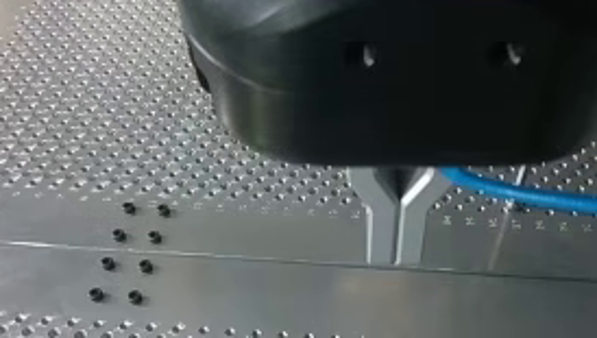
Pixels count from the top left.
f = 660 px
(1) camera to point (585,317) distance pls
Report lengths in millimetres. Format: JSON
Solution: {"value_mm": 493}
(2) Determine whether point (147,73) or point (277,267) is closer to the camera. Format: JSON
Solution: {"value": "point (277,267)"}
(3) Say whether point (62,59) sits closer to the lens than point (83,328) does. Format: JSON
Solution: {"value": false}
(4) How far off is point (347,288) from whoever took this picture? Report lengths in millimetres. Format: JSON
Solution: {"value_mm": 521}
